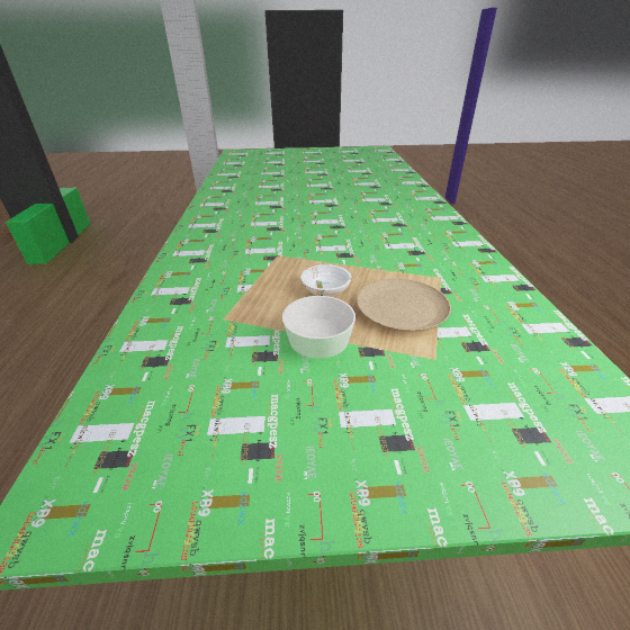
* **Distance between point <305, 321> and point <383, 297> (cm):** 16.0
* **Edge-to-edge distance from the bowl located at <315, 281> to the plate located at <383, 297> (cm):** 2.4
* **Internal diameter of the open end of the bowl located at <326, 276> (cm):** 8.7
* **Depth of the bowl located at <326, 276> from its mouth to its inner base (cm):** 2.7
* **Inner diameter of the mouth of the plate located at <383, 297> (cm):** 15.8
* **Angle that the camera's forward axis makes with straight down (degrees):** 54
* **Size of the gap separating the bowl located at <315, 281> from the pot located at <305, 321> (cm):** 4.7
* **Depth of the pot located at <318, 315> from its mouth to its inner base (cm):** 4.0
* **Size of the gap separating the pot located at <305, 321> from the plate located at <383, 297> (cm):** 3.7
